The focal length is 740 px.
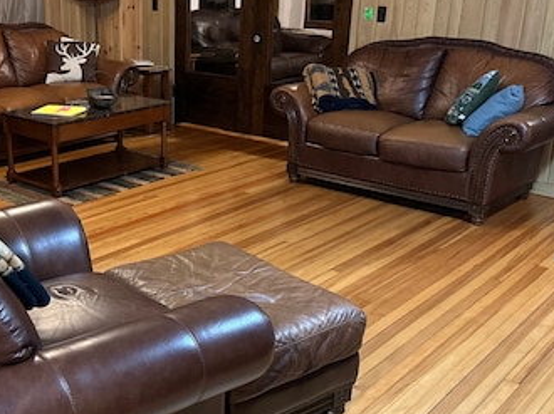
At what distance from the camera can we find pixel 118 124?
497cm

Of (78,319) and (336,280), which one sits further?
(336,280)

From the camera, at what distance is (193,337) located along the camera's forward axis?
5.81 ft

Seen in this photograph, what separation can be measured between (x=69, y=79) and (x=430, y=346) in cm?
394

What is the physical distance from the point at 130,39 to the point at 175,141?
51.5 inches

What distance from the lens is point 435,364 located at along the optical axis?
9.92ft

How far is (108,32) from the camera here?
7.04m

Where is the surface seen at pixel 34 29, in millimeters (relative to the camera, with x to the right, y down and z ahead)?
(-2051, -1510, 6118)

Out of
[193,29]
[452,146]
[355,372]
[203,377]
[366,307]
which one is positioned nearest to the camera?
[203,377]

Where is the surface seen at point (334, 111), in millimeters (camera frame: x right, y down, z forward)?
(391, -665, 5301)

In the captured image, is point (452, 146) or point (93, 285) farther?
point (452, 146)

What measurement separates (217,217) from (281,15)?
247 centimetres

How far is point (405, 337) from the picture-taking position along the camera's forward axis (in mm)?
3225

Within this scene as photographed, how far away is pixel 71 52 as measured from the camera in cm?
594

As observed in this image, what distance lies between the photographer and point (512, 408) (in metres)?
2.77

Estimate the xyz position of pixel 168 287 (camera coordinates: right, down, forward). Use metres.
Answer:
(-0.36, 0.26, 2.40)

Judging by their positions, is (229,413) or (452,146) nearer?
(229,413)

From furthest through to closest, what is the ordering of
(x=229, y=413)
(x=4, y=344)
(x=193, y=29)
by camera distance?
(x=193, y=29)
(x=229, y=413)
(x=4, y=344)

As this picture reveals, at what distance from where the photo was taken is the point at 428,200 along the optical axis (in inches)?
192

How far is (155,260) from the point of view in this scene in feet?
8.62

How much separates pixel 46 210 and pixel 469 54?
12.1 ft

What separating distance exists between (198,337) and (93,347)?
272 millimetres

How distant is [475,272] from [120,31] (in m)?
4.42
